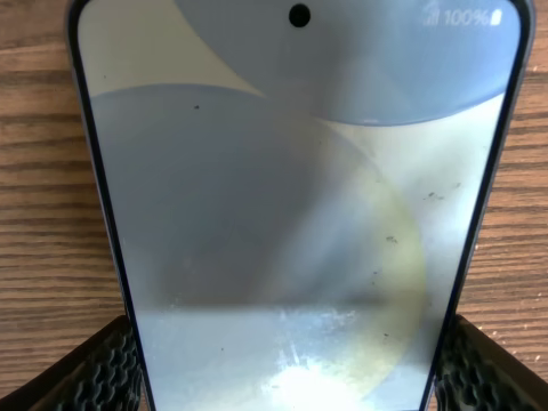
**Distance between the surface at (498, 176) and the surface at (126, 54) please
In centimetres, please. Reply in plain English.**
Straight-line distance, the surface at (498, 176) to the surface at (126, 54): 9.8 centimeters.

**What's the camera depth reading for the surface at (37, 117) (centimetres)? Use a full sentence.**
The distance from the camera to the surface at (37, 117) is 9.5 centimeters.

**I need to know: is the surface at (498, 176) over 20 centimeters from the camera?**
No

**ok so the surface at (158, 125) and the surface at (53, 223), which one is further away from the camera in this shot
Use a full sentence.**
Of the pair the surface at (158, 125) and the surface at (53, 223), the one farther out is the surface at (53, 223).

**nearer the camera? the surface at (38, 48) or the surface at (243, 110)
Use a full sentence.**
Comparing how far the surface at (38, 48) and the surface at (243, 110) are from the camera, the nearer is the surface at (243, 110).

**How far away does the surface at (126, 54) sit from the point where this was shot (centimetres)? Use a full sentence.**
The distance between the lens and the surface at (126, 54) is 6.4 centimeters.

